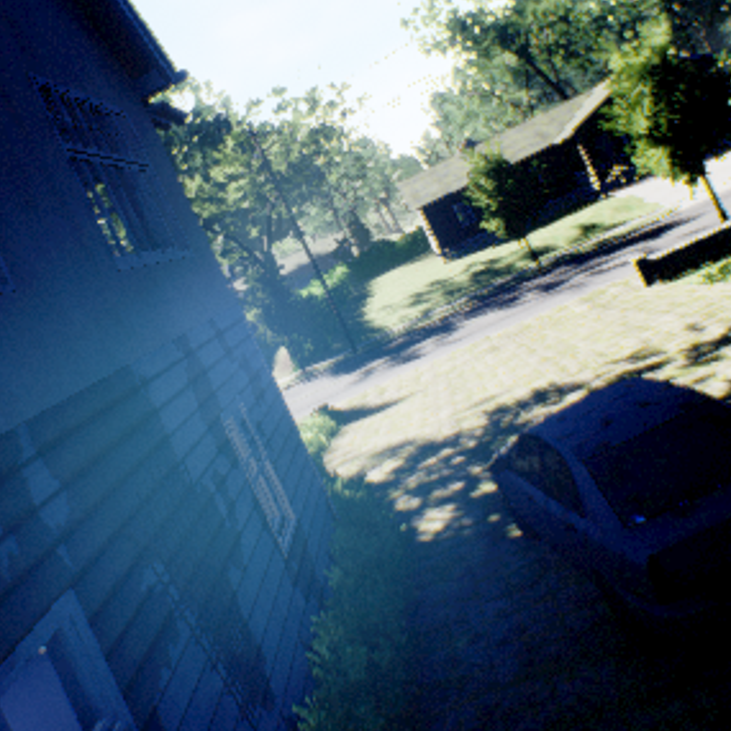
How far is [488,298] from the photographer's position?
125 ft

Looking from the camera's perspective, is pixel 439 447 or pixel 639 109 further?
pixel 639 109

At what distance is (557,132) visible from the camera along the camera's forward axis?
54782 mm

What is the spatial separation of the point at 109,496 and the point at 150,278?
3.22 m

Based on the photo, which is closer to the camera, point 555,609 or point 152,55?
point 555,609

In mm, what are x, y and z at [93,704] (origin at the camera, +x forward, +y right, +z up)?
(4735, -1537, -1855)

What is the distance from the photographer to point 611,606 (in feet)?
25.5

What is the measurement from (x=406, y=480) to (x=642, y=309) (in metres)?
9.46

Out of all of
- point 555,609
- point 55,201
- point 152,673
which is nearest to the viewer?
point 152,673

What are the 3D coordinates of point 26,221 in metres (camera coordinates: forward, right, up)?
(5.87, -2.56, 1.09)

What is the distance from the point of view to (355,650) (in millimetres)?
8411

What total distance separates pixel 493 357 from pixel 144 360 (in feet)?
61.4

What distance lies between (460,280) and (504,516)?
1372 inches

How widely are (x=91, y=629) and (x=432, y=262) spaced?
60.2 m

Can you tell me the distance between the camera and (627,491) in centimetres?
719

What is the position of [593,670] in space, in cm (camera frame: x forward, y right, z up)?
(759, 186, -249)

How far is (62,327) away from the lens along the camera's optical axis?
578cm

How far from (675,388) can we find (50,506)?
5793 millimetres

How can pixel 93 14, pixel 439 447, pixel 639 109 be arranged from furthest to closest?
1. pixel 639 109
2. pixel 439 447
3. pixel 93 14

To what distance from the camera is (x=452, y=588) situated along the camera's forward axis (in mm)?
10102

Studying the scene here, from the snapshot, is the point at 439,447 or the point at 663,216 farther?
the point at 663,216

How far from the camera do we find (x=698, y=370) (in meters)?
13.5

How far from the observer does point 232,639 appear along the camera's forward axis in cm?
653
